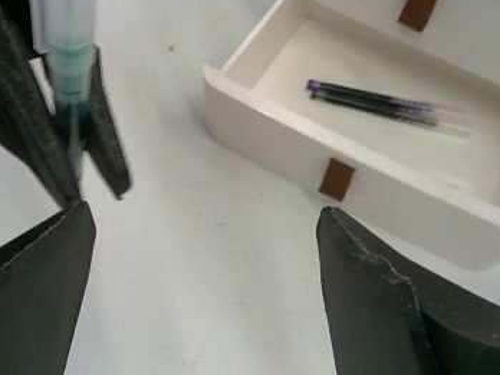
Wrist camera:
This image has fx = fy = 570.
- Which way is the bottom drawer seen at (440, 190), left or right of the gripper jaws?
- right
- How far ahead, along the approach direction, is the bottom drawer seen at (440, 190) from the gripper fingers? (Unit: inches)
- around 5.8 inches
